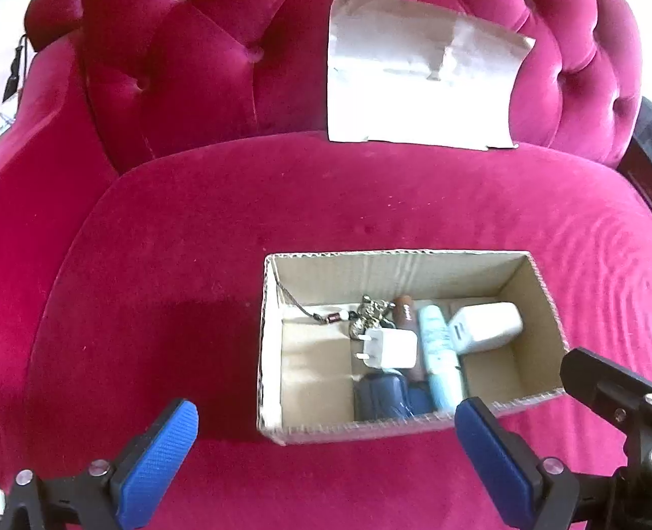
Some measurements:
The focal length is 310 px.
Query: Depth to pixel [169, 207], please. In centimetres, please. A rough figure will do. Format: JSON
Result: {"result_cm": 35}
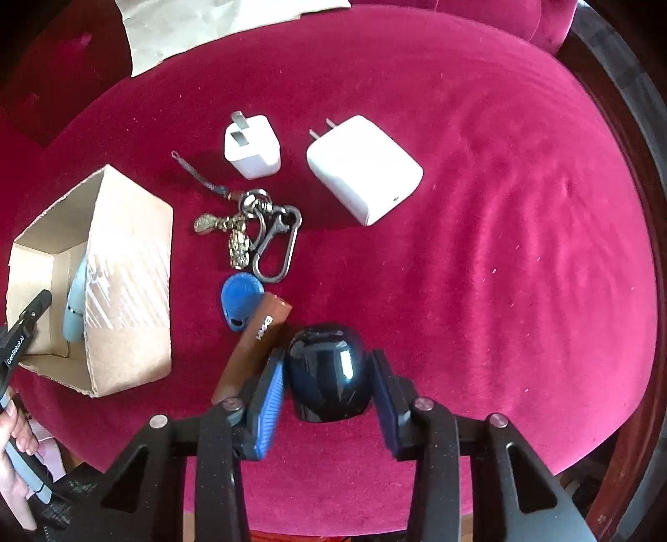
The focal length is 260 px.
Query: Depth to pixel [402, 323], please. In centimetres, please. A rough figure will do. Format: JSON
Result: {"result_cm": 14}
